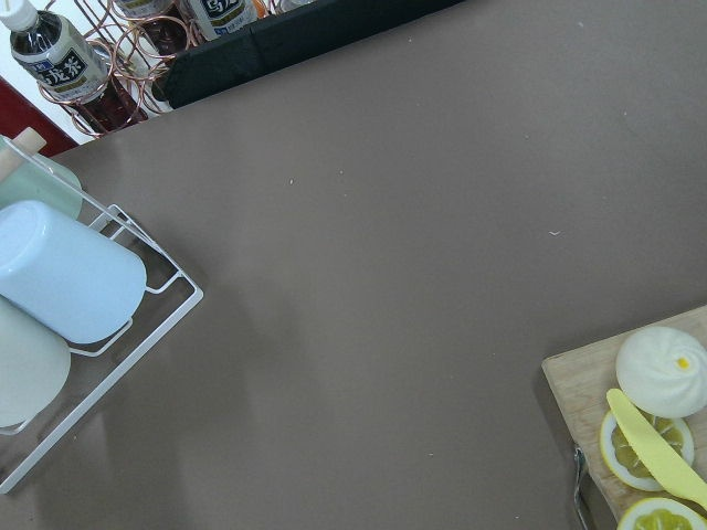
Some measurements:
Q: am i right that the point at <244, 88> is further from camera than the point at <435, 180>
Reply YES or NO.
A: YES
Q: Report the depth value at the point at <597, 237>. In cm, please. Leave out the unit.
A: 41.0
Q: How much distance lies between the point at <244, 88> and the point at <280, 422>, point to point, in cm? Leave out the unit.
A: 32.8
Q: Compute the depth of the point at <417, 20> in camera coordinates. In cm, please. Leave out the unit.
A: 51.5
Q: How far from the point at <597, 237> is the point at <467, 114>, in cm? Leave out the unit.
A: 15.8
